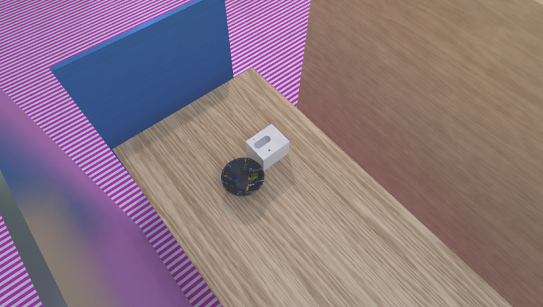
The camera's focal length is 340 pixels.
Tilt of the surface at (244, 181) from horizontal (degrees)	0°
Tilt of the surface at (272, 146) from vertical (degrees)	89°
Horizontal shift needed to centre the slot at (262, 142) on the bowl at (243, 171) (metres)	0.12 metres
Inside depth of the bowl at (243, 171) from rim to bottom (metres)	0.04 metres
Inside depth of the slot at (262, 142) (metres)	0.02 metres
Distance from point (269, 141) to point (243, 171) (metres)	0.13 metres
